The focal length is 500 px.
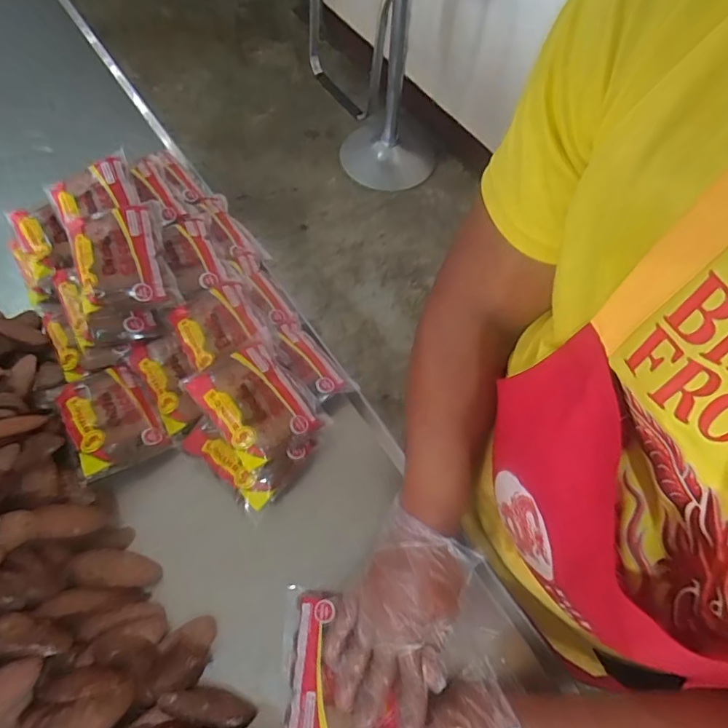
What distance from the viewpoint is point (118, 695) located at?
478 mm

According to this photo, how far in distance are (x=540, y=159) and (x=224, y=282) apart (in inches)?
17.65

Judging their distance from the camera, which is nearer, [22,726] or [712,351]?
[712,351]

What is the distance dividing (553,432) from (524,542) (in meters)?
0.122

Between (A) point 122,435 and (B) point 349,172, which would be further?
(B) point 349,172

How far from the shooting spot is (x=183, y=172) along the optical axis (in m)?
0.810

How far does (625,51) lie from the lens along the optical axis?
24.2 cm

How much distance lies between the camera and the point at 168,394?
0.620m

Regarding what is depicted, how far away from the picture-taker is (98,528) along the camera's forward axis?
0.565 m

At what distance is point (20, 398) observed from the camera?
0.583 m

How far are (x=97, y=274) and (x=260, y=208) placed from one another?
4.526 ft

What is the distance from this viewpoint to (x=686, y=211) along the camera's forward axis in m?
0.228

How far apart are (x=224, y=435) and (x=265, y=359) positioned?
0.100 metres

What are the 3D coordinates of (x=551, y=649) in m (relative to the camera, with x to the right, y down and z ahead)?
(0.231, 0.351, 0.615)

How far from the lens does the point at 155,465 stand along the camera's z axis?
0.627 metres

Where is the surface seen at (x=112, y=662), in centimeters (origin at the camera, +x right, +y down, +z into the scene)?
(-24.8, 29.4, 49.3)

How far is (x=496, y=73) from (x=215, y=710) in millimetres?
2027

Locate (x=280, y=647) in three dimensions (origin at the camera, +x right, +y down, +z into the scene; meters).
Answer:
(-0.091, 0.310, 0.546)

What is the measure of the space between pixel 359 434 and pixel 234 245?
34.3cm

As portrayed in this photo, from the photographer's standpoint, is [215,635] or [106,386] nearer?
[215,635]

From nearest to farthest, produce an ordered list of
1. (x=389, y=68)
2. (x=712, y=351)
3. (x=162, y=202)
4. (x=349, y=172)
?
1. (x=712, y=351)
2. (x=162, y=202)
3. (x=389, y=68)
4. (x=349, y=172)

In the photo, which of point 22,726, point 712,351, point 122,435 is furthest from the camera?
point 122,435

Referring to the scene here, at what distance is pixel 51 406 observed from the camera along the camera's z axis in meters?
0.612
